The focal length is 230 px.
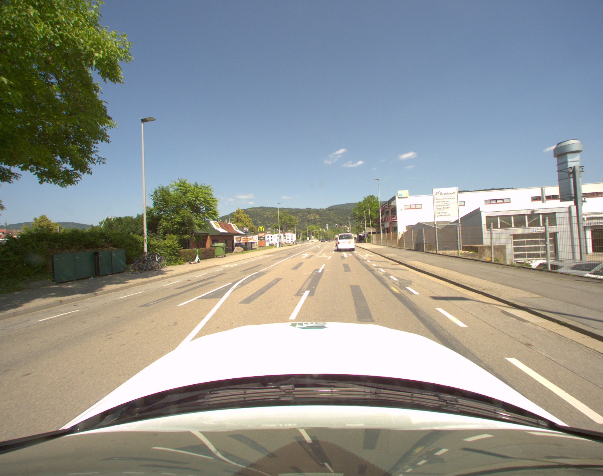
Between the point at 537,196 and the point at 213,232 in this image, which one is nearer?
the point at 213,232

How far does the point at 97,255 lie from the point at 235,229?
3129cm

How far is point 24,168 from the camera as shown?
940 centimetres

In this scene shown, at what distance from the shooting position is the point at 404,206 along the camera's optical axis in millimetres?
43800

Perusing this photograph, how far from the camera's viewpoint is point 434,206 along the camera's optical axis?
15.9 m

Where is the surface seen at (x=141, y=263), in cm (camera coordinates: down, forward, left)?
(150, 1259, 919)

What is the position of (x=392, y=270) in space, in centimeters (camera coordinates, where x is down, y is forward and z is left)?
(151, 1015, -392)

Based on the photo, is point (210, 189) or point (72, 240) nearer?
point (72, 240)

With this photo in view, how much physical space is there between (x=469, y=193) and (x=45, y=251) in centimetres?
5354

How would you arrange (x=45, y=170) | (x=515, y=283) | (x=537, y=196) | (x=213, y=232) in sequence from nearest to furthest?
(x=515, y=283), (x=45, y=170), (x=213, y=232), (x=537, y=196)

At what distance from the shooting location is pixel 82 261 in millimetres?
10371

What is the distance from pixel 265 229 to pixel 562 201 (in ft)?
128

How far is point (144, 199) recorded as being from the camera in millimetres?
13612

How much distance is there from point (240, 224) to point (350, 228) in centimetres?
3480

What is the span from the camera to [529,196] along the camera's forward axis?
4101 centimetres

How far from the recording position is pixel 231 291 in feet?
22.4

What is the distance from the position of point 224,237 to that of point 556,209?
40.4 metres

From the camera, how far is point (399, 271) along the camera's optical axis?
32.2ft

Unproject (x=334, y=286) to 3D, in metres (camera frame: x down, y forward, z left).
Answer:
(1.53, 7.02, -0.89)

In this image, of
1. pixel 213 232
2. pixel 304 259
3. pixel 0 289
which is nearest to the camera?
pixel 0 289

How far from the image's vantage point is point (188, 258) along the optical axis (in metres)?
17.7

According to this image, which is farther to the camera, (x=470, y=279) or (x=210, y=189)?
(x=210, y=189)

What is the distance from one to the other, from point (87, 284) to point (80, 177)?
4.97m
